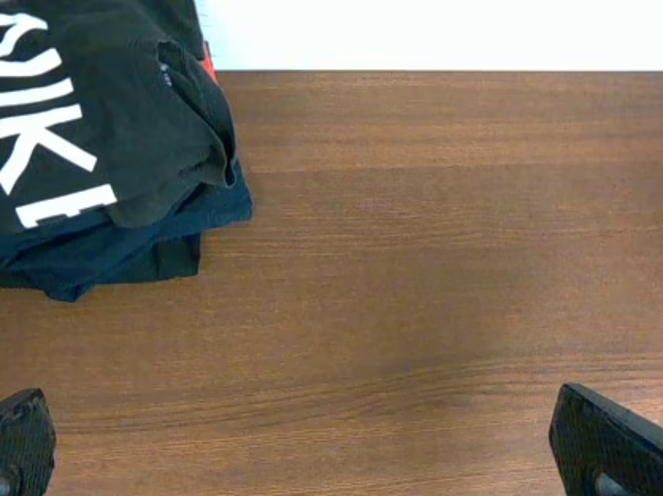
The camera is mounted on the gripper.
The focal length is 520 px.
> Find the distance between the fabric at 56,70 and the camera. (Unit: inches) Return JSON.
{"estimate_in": 17.2}
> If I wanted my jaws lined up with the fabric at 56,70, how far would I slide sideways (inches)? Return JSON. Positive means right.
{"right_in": -8.4}
